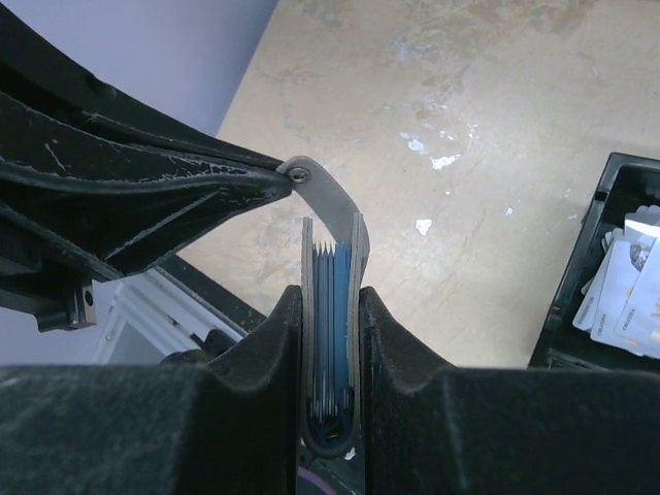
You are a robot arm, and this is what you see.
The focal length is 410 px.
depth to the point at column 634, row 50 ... 14 inches
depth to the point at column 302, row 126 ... 20 inches
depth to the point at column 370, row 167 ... 18 inches
